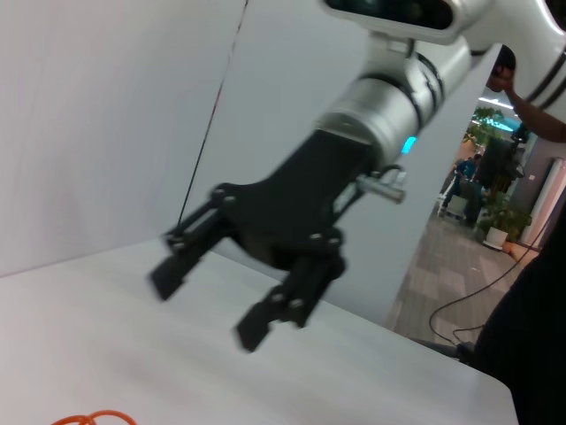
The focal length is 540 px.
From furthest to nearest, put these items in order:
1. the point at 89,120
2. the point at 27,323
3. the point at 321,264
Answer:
the point at 89,120, the point at 27,323, the point at 321,264

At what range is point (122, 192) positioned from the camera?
723 mm

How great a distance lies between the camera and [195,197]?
0.915 metres

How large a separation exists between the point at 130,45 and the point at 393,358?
51.3 cm

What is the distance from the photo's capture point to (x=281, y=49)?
0.846 meters

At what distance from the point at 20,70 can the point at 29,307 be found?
22.6 cm

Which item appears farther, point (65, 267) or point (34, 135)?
point (65, 267)

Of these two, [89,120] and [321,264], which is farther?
[89,120]

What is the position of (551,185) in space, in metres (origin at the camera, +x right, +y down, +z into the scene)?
(2.660, -0.287, 5.279)

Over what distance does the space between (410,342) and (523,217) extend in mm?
4967

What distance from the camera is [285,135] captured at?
86.1 cm

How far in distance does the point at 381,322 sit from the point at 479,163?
4.580 meters

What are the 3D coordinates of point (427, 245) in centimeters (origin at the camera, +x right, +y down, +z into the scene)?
(132.2, 26.9, 474.6)

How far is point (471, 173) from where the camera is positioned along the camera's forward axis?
16.745 ft

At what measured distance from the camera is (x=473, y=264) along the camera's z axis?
464.2 cm

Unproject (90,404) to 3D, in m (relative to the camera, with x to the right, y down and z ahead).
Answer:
(-0.147, 0.149, 0.428)

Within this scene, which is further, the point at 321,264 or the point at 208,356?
the point at 208,356

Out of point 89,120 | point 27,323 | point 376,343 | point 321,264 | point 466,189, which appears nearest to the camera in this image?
point 321,264

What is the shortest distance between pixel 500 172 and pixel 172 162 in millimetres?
4783

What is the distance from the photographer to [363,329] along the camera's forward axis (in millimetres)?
786

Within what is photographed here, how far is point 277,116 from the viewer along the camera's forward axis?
0.861 metres

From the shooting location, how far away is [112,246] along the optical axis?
2.478ft

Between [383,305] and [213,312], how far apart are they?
318 mm
